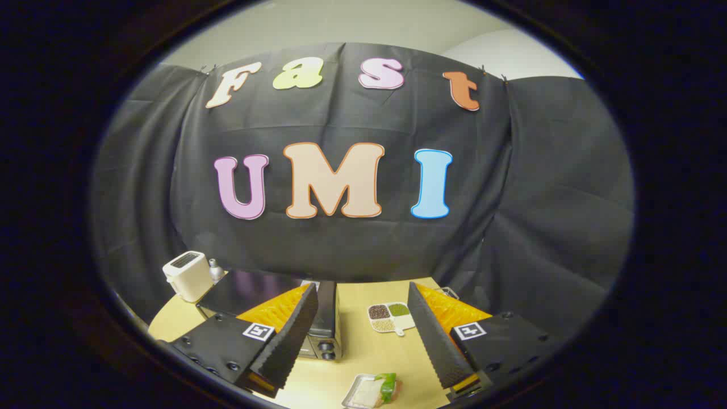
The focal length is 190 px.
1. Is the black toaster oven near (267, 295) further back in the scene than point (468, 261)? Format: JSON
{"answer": false}
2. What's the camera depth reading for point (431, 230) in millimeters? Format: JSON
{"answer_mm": 740}
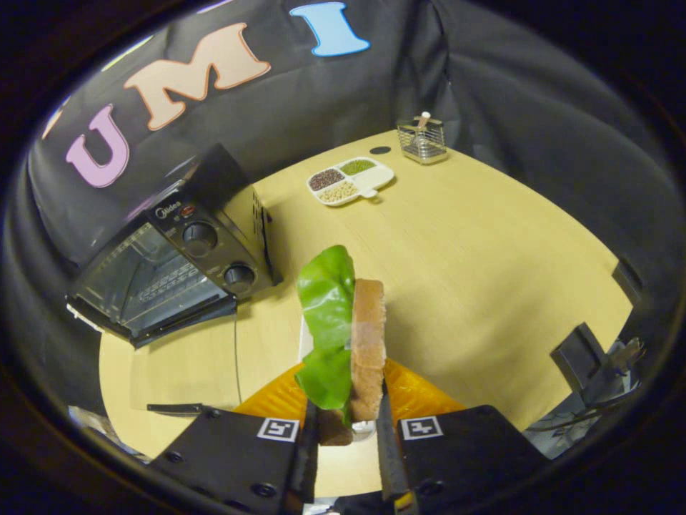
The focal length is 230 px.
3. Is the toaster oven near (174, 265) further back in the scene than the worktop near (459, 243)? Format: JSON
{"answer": true}
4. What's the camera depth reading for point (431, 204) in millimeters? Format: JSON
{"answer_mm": 337}
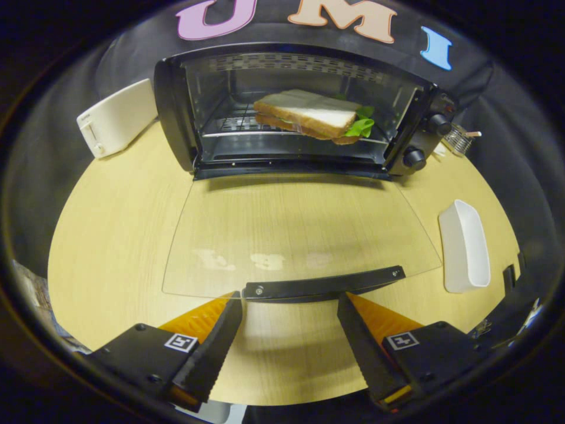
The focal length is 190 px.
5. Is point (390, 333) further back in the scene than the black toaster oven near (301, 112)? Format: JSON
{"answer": false}
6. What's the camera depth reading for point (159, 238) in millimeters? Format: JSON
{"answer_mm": 188}
